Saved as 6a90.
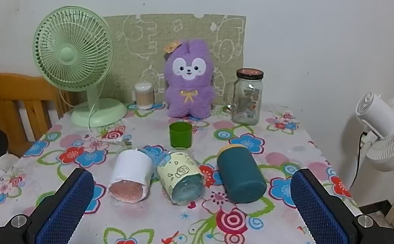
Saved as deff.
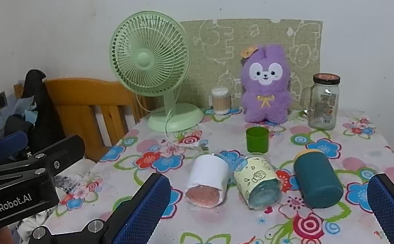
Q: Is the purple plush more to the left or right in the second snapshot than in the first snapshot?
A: Right.
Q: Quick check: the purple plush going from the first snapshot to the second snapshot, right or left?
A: Right.
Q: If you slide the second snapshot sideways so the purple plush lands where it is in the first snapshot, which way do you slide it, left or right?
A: Left.
